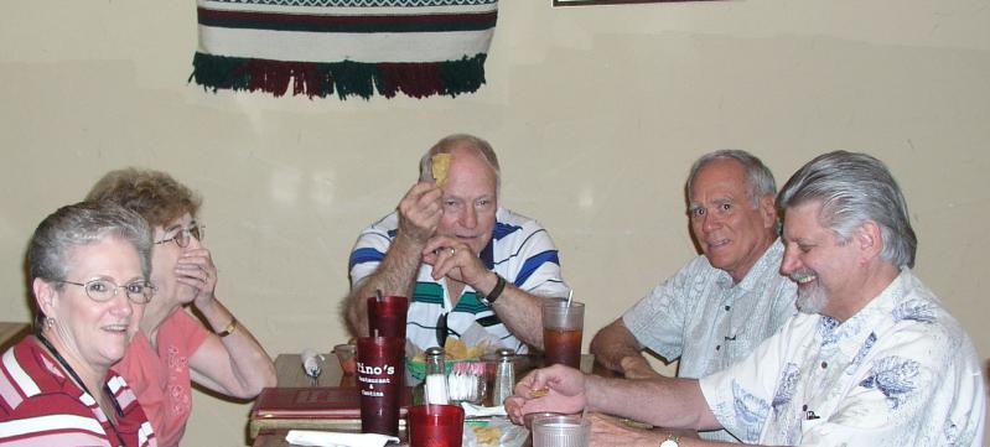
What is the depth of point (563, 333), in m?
2.516
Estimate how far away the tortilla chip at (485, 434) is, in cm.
211.3
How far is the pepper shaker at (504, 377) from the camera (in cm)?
238.1
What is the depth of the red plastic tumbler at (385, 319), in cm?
243.9
